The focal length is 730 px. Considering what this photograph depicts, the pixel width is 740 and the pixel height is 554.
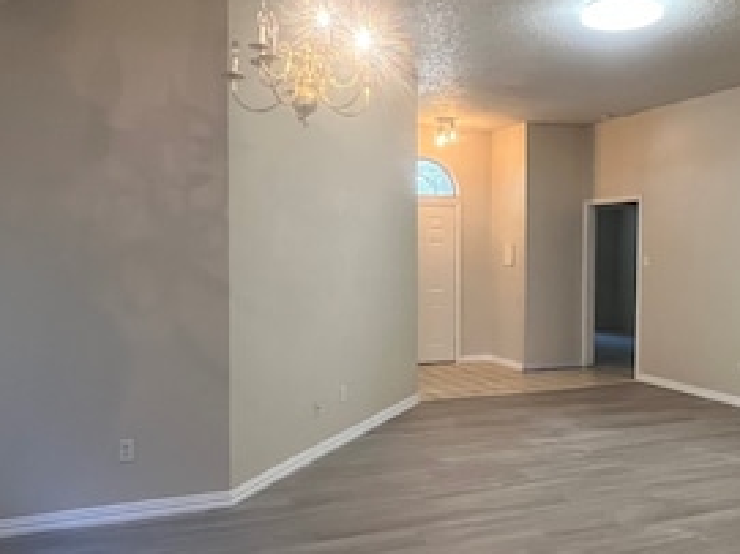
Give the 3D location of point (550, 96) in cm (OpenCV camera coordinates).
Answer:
(170, -168, 670)

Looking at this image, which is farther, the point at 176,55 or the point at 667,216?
the point at 667,216

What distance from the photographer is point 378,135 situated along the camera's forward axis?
559cm

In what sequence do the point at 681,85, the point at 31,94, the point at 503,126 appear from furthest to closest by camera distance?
the point at 503,126
the point at 681,85
the point at 31,94

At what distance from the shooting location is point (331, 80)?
9.47 ft

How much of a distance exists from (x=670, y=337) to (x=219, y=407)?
16.5 ft

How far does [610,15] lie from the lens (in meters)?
4.13

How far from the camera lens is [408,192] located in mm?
6192

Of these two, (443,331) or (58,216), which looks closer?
(58,216)

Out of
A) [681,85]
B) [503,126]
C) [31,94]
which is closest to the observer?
[31,94]

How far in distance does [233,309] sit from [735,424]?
4.14m

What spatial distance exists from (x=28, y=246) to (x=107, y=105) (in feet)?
2.54

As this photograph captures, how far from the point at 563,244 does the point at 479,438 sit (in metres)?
3.56

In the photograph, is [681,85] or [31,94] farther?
[681,85]

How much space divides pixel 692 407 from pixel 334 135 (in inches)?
155

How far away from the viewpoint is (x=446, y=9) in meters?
4.26

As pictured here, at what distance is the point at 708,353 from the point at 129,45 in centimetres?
562

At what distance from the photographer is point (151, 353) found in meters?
3.76

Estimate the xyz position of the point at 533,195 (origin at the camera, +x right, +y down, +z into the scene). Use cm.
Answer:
(186, -92, 805)

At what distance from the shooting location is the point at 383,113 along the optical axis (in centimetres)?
566

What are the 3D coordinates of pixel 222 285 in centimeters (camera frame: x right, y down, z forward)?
(-74, 4, 386)

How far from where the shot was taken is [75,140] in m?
3.64

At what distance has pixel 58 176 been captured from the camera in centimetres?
363
